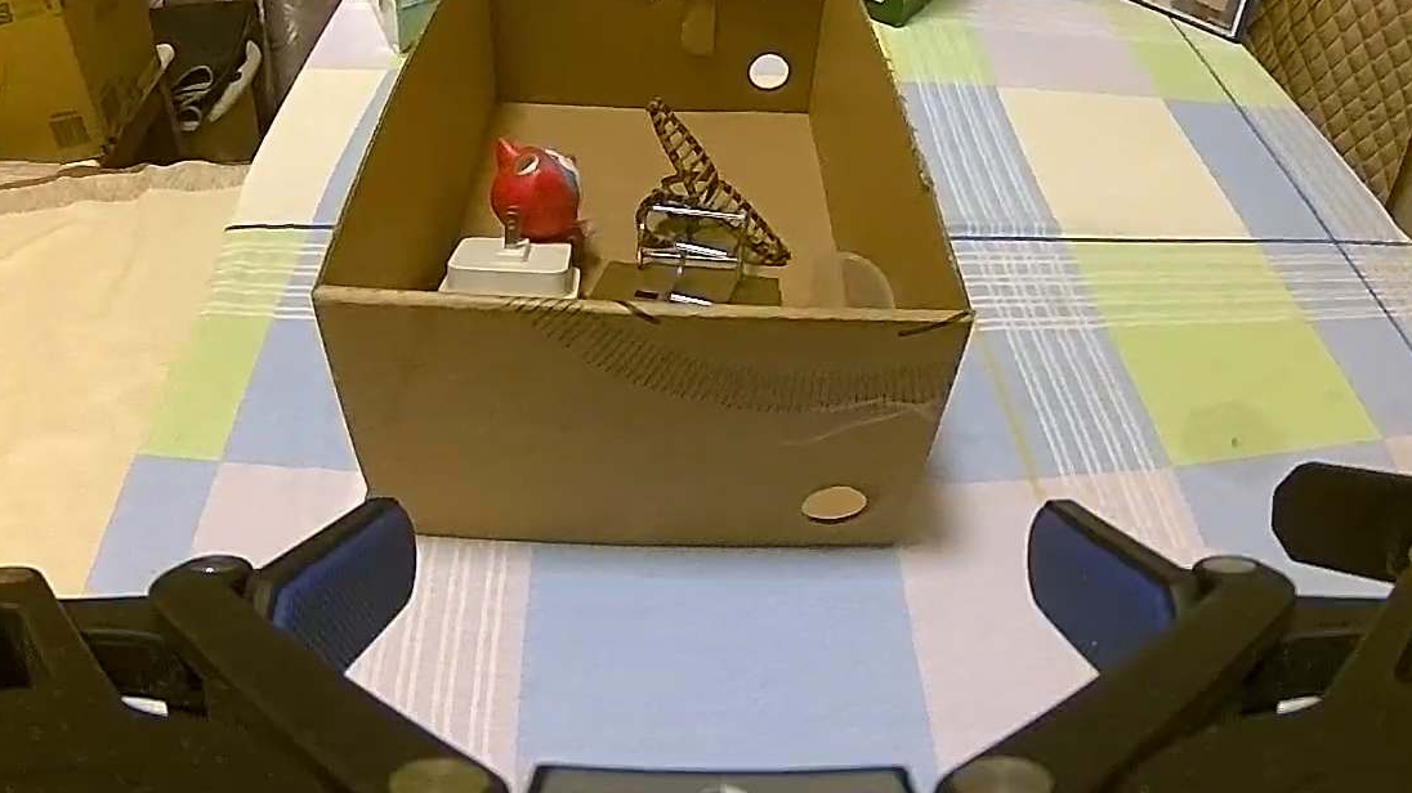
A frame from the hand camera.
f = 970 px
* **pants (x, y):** Not in frame.
* **the red round toy measured width (inches):** 2
* **open brown cardboard box position in the image:** (639, 411)
